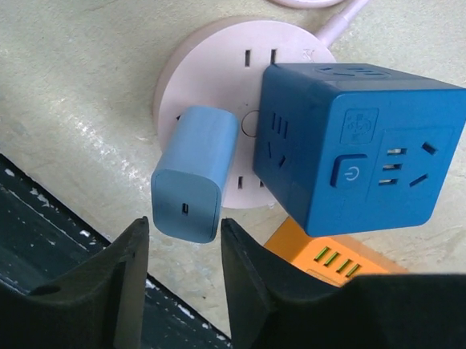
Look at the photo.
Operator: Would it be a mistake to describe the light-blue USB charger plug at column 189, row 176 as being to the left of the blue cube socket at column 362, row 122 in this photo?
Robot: no
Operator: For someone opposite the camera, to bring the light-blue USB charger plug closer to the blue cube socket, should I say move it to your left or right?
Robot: left
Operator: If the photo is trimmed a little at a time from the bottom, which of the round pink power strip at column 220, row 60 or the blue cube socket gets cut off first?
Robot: the blue cube socket
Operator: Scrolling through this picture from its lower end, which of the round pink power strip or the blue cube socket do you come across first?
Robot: the blue cube socket
